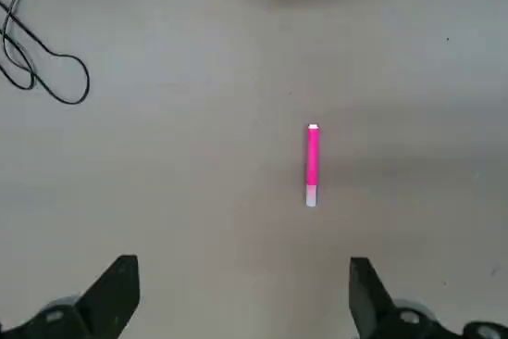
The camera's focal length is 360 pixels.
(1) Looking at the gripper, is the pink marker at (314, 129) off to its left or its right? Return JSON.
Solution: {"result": "right"}
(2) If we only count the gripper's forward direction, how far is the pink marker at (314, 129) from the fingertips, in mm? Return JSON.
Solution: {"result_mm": 416}
